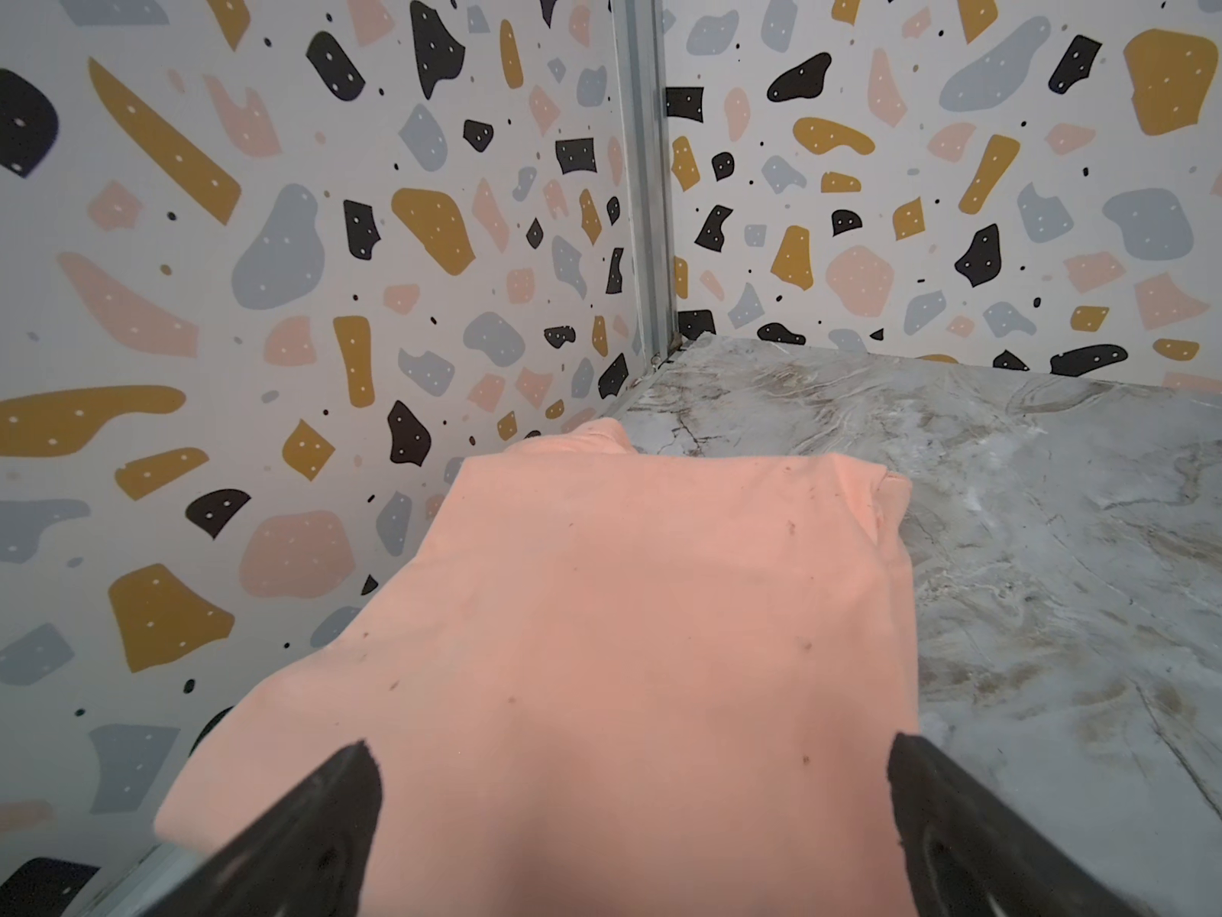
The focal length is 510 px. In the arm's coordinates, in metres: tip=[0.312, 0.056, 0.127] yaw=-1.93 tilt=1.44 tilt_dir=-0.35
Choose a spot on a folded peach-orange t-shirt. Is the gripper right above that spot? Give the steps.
Folded peach-orange t-shirt: pixel (626, 620)
Spot straight below the gripper: below the picture
Gap right in the picture ≈ -0.005 m
Gap up in the picture ≈ 0.081 m
Picture right, in the arm's axes = (cos(yaw), sin(yaw)) = (cos(-1.93), sin(-1.93)) = (-0.352, -0.936)
Picture up, in the arm's axes = (-sin(yaw), cos(yaw)) = (0.936, -0.352)
Move = gap right × picture right + gap up × picture up = -0.005 × (-0.352, -0.936) + 0.081 × (0.936, -0.352) = (0.078, -0.024) m
Goal = tip + move = (0.312, 0.056) + (0.078, -0.024) = (0.390, 0.032) m
Distance to move = √(0.078² + (-0.024)²) = 0.082 m
Lined up (within 0.02 m)? 0.082 ≥ 0.02, so no
